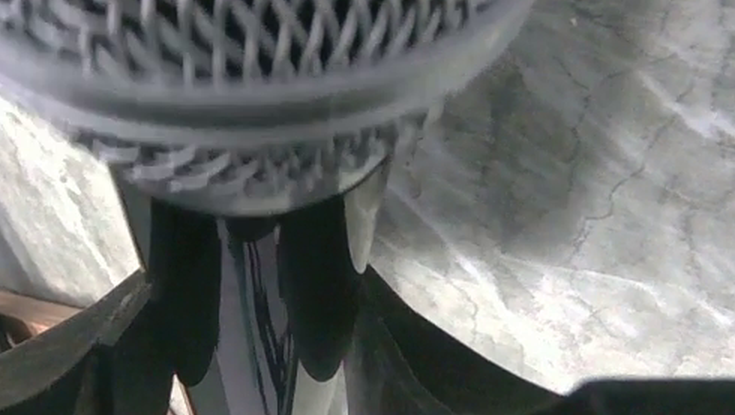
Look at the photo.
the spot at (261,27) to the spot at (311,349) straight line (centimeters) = 7.9
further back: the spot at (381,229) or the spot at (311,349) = spot at (381,229)
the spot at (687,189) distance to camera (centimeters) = 11.0
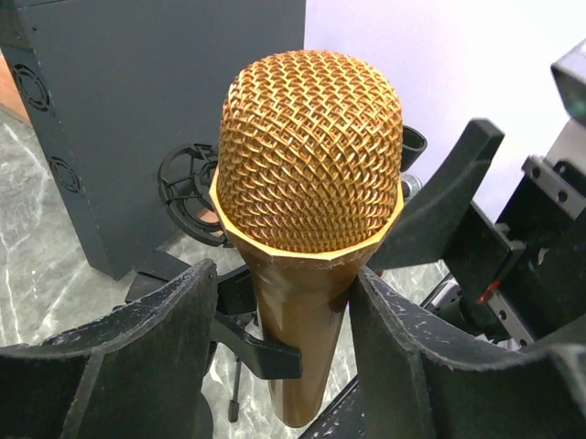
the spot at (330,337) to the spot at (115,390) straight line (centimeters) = 10.3
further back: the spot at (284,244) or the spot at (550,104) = spot at (550,104)
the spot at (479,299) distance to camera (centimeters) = 23.5
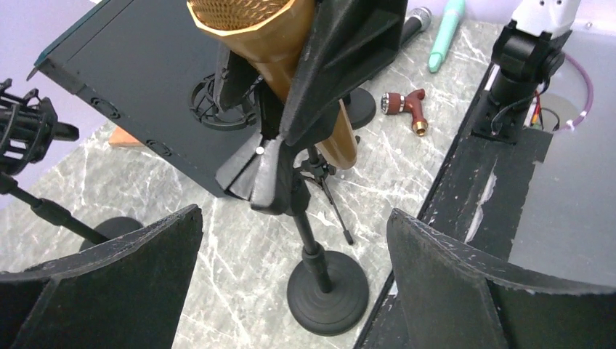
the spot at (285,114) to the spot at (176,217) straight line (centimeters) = 6.3
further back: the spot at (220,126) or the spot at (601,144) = spot at (601,144)
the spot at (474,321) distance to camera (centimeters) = 7.2
